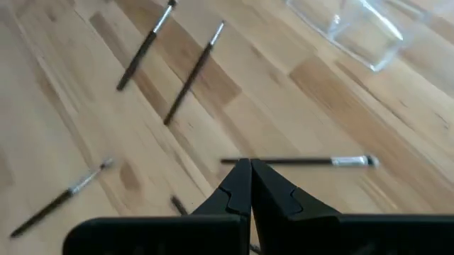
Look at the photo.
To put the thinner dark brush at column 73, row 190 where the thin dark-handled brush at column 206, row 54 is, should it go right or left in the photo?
right

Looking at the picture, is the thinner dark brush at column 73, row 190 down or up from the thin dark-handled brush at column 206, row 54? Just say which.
down

